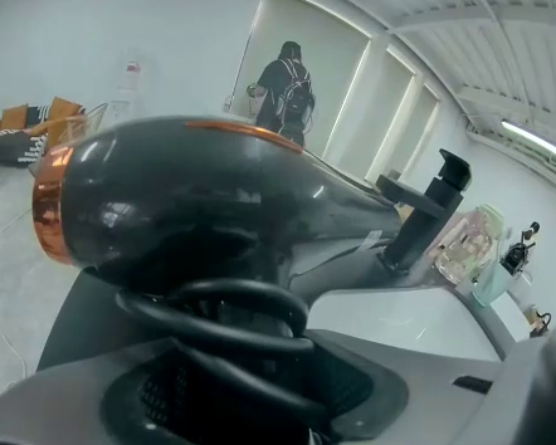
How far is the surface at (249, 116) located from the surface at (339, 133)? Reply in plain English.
Roughly 1.36 m.
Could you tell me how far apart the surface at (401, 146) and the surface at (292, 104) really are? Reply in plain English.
2.67 m or so.
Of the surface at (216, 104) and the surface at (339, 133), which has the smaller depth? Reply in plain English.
The surface at (216, 104).
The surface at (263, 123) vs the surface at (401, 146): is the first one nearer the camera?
yes
